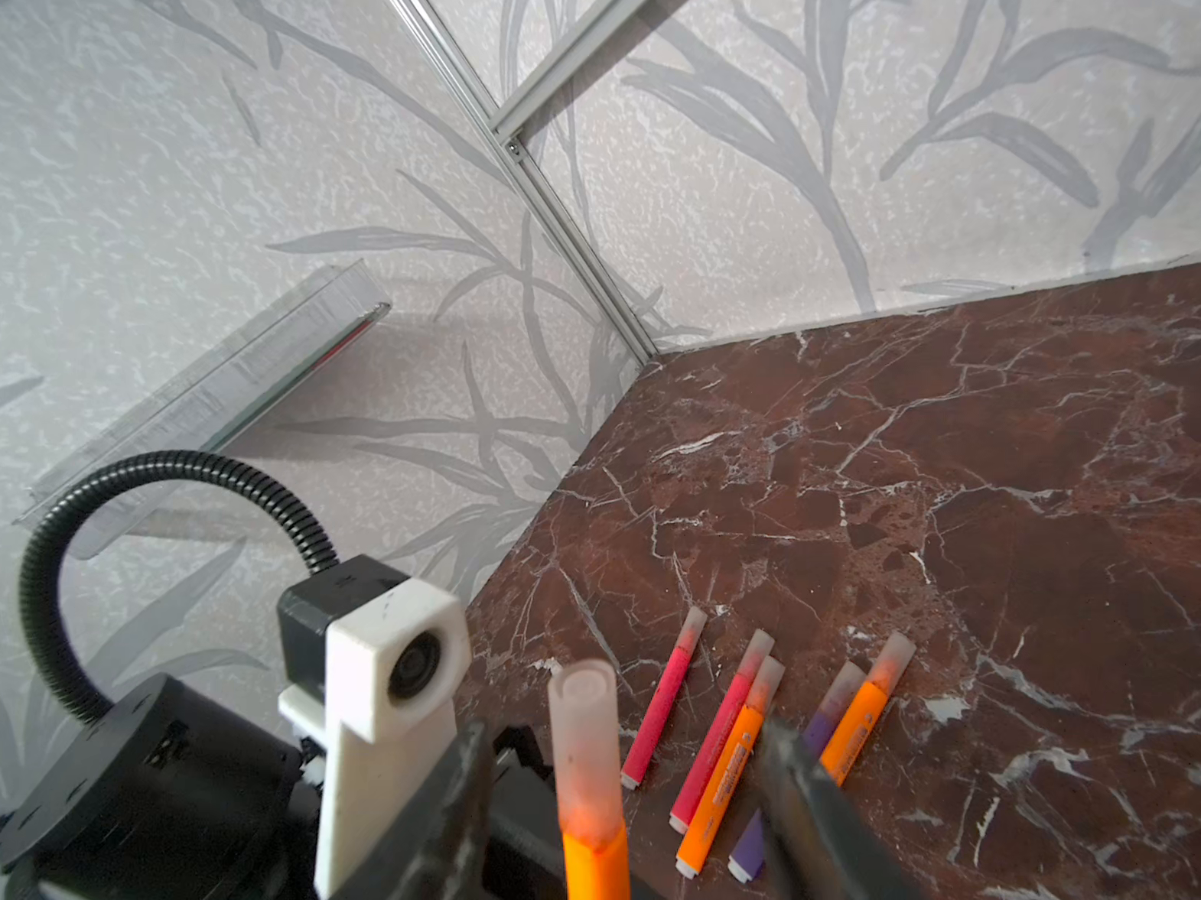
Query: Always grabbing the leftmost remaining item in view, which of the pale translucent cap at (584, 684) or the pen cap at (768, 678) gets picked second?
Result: the pen cap
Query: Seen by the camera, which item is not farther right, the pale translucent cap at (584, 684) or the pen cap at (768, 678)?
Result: the pale translucent cap
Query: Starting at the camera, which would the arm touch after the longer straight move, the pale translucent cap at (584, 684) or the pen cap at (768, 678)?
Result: the pen cap
